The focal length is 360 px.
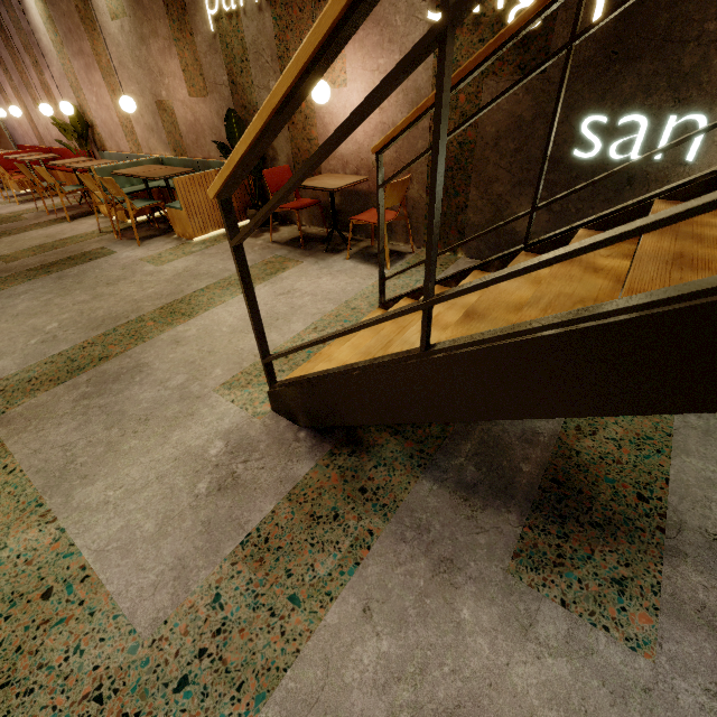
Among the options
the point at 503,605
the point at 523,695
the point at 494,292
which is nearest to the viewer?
the point at 523,695

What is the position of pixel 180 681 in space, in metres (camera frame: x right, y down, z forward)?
(-0.61, 1.12, 1.24)

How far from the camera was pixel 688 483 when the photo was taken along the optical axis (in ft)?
5.65

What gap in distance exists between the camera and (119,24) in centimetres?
543

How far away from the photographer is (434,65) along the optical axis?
328 centimetres

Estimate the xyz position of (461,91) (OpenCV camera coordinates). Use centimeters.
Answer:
(93, -243, 326)

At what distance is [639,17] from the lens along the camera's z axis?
243 cm

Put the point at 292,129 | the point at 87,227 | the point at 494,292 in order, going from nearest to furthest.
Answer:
1. the point at 494,292
2. the point at 292,129
3. the point at 87,227

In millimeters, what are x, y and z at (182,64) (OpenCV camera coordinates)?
(-2509, -4182, 5098)

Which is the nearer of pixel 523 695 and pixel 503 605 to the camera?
pixel 523 695

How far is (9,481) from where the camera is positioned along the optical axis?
6.40 ft

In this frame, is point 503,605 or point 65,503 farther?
point 65,503

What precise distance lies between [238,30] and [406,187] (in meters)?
2.94

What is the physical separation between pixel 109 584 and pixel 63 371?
1.91m

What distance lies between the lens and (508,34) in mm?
1591

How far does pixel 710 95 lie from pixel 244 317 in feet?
12.4

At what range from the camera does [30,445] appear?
2148mm

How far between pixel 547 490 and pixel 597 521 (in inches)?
8.8

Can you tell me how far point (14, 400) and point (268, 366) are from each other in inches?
75.8

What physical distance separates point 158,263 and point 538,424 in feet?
14.7

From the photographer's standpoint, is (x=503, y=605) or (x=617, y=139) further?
(x=617, y=139)

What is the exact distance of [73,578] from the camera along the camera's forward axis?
153 cm

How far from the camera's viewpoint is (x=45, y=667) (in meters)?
1.29
